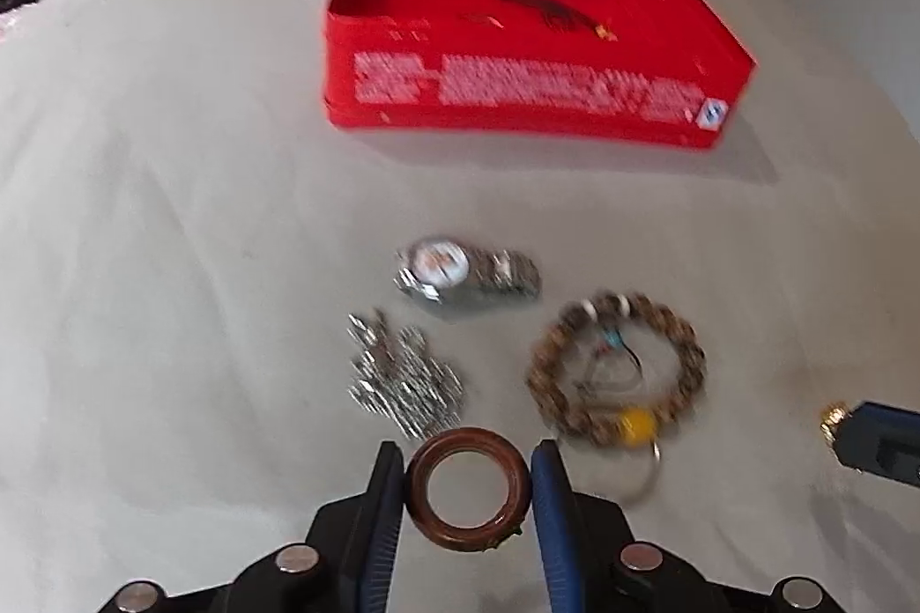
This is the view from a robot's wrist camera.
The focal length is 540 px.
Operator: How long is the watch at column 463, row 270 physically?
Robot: 6.1 centimeters.
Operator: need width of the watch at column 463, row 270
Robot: 2.4 centimeters.
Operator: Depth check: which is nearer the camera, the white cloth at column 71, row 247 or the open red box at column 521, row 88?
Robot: The white cloth.
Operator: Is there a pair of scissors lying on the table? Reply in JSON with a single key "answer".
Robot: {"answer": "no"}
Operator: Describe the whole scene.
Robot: A gripper with black and blue jaws holds a brown ring over a pale, cloth-like surface. On the surface are a silver watch, a pile of shiny silver metal pieces and a brown beaded bracelet with a yellow bead. A red box with pale printing on its side sits at the back, and part of another dark gripper holding something gold-coloured shows at the right edge.
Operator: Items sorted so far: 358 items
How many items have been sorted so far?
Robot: 358 items
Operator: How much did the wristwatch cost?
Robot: Can't tell from the photo.
